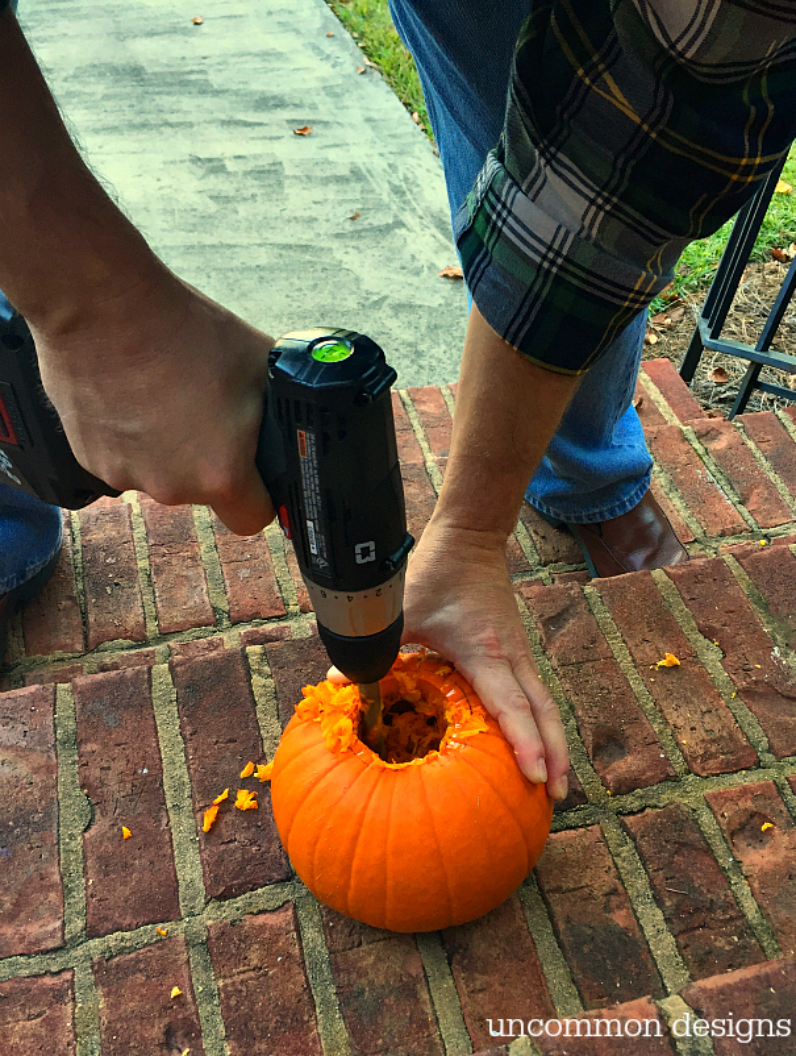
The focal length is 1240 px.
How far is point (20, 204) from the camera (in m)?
0.605
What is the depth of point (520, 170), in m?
0.719
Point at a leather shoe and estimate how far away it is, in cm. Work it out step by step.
Pixel: (628, 541)
Edge pixels: (549, 523), (678, 539)
Size in the image = √((678 − 549)² + (539 − 523)²) = 130 px
True size ≈ 11.6 cm
Depth = focal length × true size / size in the image = 1240 × 11.6 / 130 = 110.6 cm
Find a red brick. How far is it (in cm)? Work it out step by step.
Pixel: (123, 805)
Edge pixels: (112, 673), (133, 926)
Size in the image = √((133 − 112)² + (926 − 673)²) = 254 px
True size ≈ 16.9 cm
Depth = focal length × true size / size in the image = 1240 × 16.9 / 254 = 82.5 cm
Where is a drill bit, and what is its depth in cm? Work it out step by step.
Pixel: (373, 715)
Edge pixels: (369, 682), (379, 755)
Size in the image = √((379 − 369)² + (755 − 682)²) = 74 px
True size ≈ 4.7 cm
Depth = focal length × true size / size in the image = 1240 × 4.7 / 74 = 78.8 cm
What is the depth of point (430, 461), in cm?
119.0
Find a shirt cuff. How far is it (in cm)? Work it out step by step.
Pixel: (546, 277)
Edge pixels: (462, 206), (617, 335)
Size in the image = √((617 − 462)² + (335 − 206)²) = 202 px
True size ≈ 12.0 cm
Depth = focal length × true size / size in the image = 1240 × 12.0 / 202 = 73.7 cm
